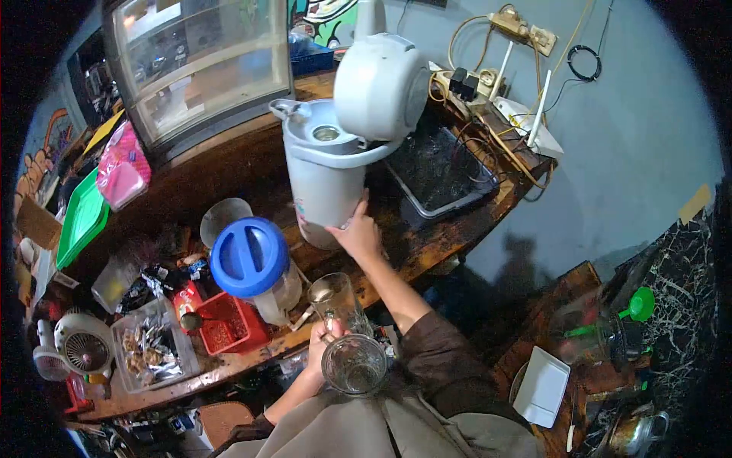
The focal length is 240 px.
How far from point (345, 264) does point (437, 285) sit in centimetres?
89.3

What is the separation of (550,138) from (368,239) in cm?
55.2

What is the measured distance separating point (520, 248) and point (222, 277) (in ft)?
3.253

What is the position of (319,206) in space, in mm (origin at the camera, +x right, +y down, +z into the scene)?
(-101, -57, 441)

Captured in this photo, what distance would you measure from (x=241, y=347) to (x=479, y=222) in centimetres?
77.9

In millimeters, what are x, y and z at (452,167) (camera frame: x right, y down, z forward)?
(237, -204, 644)

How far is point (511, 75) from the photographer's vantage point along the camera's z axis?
479mm

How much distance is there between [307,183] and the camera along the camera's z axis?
0.389 meters

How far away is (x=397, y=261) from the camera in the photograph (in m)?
0.612

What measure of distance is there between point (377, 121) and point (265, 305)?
28.8cm

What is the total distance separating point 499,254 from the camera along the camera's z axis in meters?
0.917

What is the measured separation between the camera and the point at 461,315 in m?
1.235

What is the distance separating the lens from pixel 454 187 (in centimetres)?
61.3

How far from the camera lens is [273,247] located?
325 millimetres

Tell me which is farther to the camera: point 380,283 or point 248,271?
point 380,283

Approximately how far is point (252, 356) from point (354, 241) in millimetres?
357

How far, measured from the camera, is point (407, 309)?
1.203ft

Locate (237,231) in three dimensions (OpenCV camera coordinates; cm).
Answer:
(-21.1, -0.7, 32.5)

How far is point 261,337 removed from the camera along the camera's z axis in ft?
1.491
